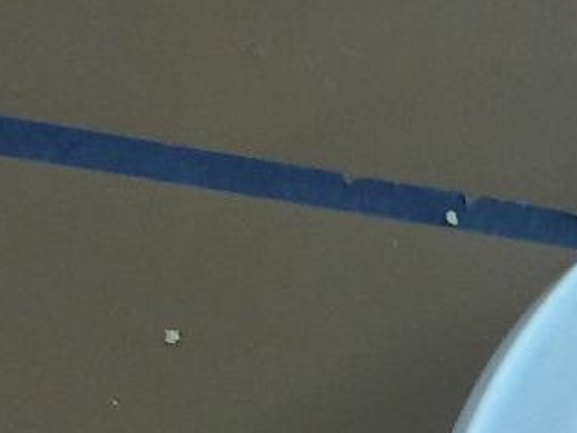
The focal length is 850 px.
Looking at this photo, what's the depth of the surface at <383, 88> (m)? 0.256 meters
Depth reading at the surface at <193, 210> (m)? 0.248 meters
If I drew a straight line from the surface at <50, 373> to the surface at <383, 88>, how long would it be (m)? 0.126 meters
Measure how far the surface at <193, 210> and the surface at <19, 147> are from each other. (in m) 0.051 meters
